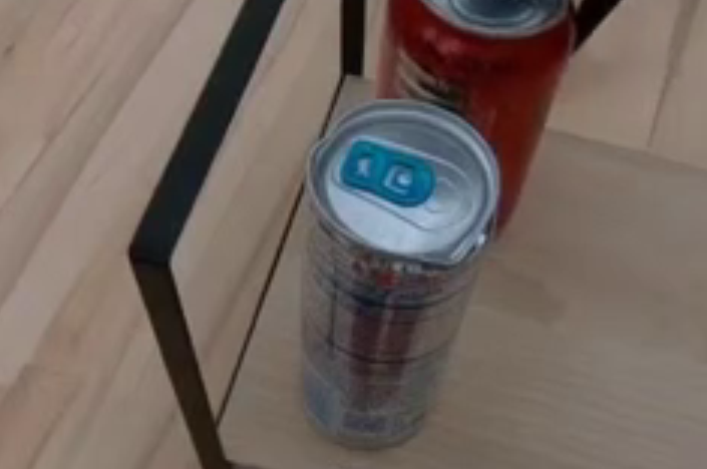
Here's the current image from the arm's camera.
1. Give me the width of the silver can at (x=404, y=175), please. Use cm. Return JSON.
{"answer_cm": 4.9}
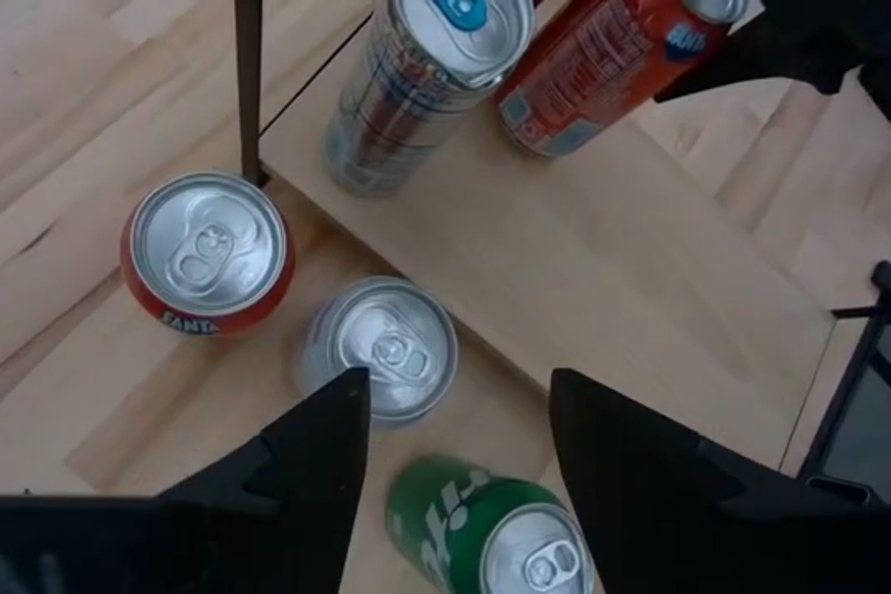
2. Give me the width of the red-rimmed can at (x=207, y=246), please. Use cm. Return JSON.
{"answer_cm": 6.1}
